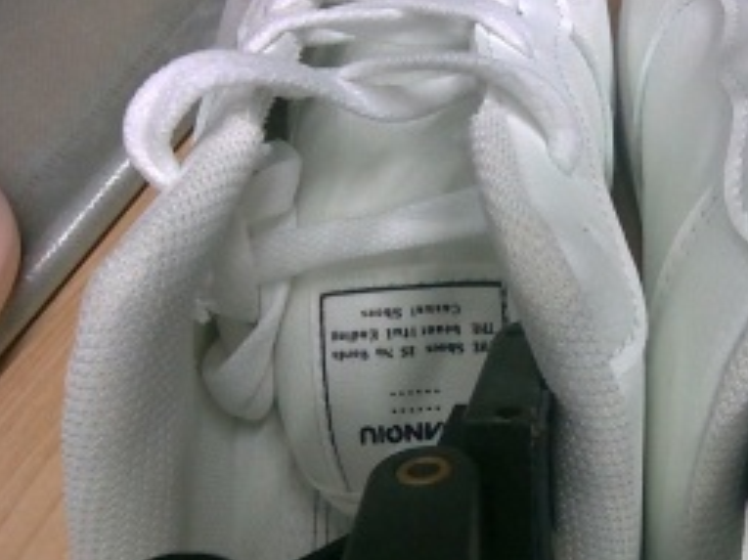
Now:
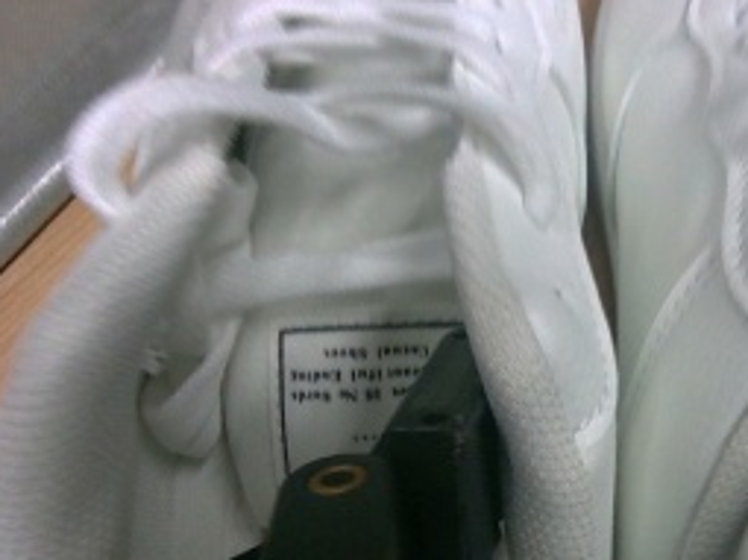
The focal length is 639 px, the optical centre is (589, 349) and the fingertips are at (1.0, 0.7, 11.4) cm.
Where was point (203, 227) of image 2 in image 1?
[245, 189]
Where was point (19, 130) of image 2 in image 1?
[92, 133]
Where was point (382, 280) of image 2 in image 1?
[417, 240]
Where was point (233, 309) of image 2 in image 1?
[281, 275]
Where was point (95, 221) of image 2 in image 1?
[152, 192]
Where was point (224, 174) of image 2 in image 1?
[262, 141]
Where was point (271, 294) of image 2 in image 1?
[316, 259]
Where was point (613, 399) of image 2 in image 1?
[643, 331]
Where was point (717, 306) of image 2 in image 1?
[719, 237]
